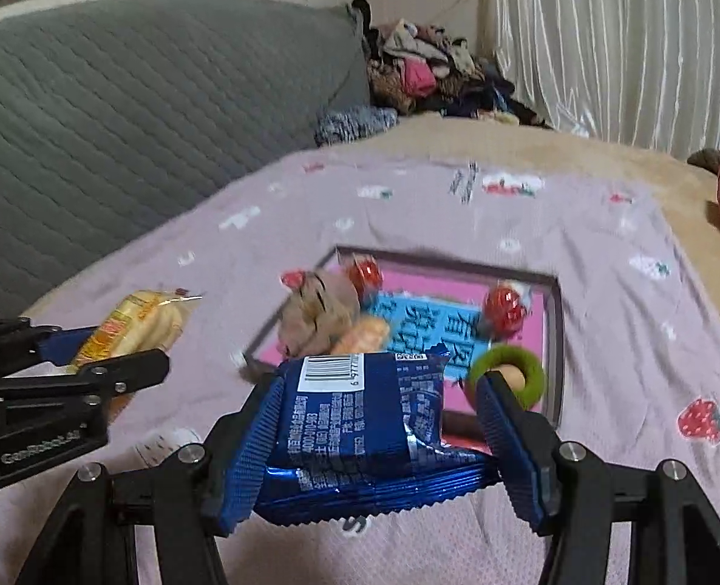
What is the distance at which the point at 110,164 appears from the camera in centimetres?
63.0

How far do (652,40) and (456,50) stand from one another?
4.772 feet

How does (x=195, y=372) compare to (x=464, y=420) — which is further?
(x=195, y=372)

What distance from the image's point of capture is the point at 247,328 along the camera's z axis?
0.442 meters

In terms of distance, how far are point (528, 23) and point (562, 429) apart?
2.545 m

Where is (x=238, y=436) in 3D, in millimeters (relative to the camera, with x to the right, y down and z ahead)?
(-29, 34, 81)

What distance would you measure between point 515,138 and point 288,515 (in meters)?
1.382

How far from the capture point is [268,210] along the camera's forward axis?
0.703 meters

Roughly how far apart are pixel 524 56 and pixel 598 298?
2.274 m

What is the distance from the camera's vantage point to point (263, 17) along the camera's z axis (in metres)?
0.975

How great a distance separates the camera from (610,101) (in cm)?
182.0

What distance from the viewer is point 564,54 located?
5.799 ft

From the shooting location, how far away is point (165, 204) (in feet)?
2.551

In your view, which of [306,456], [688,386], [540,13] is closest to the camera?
[306,456]

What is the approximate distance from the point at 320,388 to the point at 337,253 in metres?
0.428

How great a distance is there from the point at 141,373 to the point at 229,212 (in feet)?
1.989

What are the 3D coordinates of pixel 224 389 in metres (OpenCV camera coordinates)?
(-0.141, 0.101, 0.361)

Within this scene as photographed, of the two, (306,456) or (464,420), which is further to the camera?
(464,420)

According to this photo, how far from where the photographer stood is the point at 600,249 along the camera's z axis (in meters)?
0.498

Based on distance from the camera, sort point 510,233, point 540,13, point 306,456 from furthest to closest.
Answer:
point 540,13, point 510,233, point 306,456

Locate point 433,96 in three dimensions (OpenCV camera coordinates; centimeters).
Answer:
(35.3, -97.4, 165.0)

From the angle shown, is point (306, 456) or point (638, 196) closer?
point (306, 456)

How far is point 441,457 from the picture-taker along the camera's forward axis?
9.1cm
